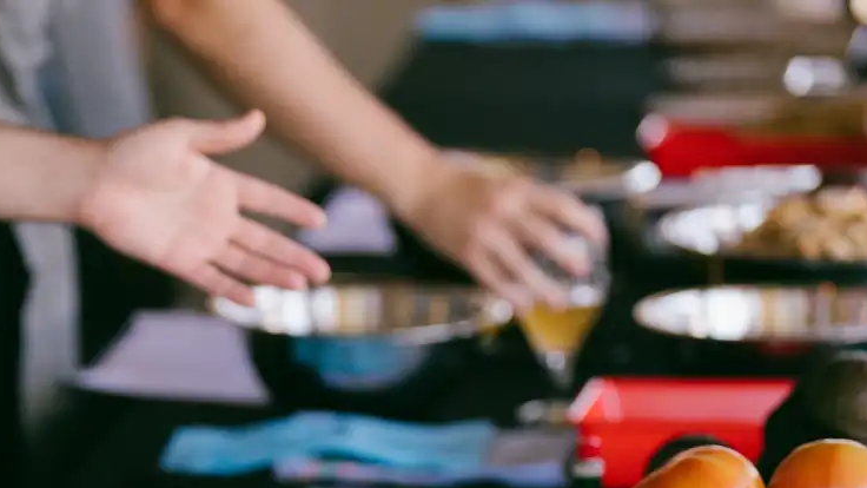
The blue folded cloth at (372, 453) lies at roughly 2.71 meters from the camera.
